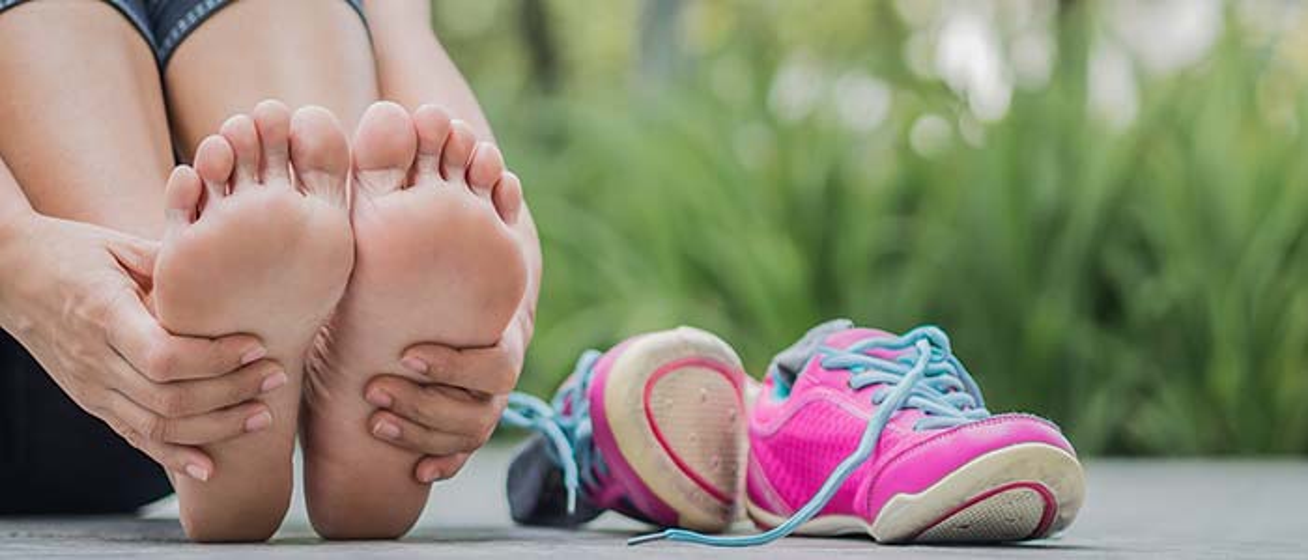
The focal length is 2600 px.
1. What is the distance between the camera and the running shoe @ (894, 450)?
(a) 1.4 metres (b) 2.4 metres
a
